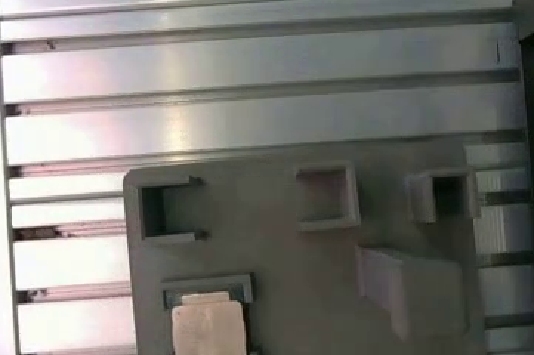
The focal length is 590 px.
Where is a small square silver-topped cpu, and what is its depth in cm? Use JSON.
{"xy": [210, 346], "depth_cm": 34.9}
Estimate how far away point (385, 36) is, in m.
0.379
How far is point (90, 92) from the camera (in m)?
0.373
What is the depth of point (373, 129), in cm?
37.7
